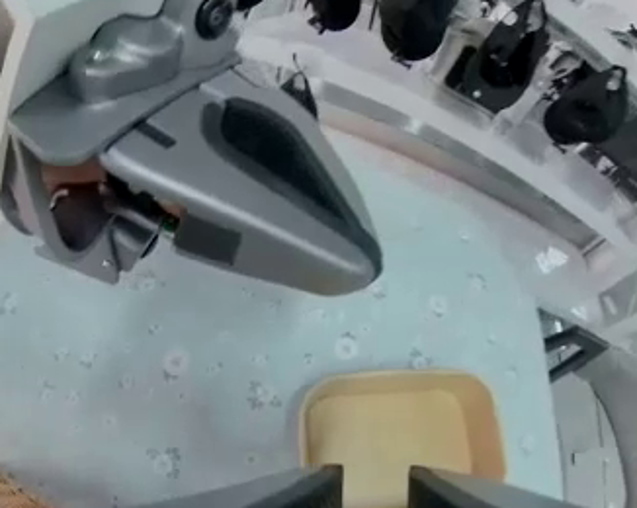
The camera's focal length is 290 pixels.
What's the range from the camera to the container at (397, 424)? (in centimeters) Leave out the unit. 22.5
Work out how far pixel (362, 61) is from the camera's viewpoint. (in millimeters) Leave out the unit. 728
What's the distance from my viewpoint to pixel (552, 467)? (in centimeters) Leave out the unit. 19.9
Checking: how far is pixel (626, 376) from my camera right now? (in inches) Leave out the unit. 13.5
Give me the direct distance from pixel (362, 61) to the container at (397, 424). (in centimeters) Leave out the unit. 82.6
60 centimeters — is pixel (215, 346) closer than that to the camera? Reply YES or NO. YES
